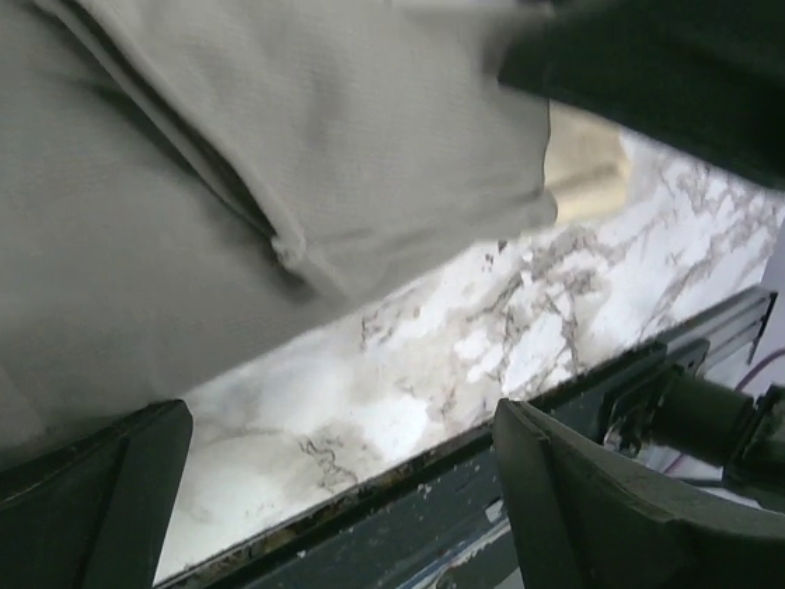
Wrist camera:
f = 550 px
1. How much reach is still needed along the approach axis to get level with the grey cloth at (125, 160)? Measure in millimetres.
28 millimetres.
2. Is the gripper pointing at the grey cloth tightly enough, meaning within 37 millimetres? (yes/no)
No.
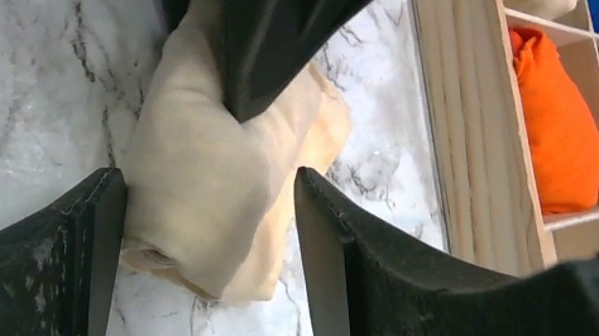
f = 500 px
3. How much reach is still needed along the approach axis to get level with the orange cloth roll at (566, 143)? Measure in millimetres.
78 millimetres.
